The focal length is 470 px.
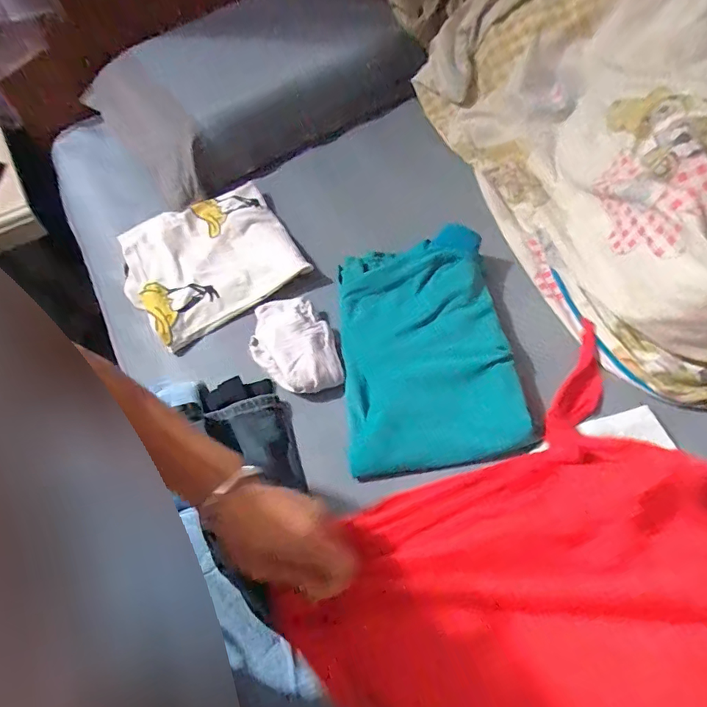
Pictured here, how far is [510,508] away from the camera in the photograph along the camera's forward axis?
440mm

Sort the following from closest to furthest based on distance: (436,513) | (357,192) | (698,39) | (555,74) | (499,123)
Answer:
(436,513) < (698,39) < (555,74) < (499,123) < (357,192)

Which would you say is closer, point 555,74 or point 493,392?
point 493,392

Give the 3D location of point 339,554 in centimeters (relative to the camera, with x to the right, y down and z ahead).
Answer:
(-1.0, 14.3, 33.2)

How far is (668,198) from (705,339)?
0.163m

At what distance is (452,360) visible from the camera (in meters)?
0.586

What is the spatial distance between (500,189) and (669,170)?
26.6 cm

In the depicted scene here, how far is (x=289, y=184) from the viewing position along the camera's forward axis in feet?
2.922

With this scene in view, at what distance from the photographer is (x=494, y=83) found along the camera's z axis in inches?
30.09

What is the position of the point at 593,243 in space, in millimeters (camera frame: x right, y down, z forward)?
(328, -150, 640)

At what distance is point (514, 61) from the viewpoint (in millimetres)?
727

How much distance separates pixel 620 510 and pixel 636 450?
0.073 m

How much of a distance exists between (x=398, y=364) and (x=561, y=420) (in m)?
0.208

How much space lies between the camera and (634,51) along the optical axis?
0.631m

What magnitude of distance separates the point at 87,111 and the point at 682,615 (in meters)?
1.260

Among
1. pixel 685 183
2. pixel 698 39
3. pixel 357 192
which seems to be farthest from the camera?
pixel 357 192

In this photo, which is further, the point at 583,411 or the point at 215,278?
the point at 215,278

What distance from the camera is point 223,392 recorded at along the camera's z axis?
0.595 meters

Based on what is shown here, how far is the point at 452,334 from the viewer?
599mm

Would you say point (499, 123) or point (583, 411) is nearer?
point (583, 411)

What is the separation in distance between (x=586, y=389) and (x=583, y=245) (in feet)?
0.692

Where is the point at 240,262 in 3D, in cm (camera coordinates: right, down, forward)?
(-16.7, -13.6, 69.3)

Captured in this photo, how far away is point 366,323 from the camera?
62.1 centimetres
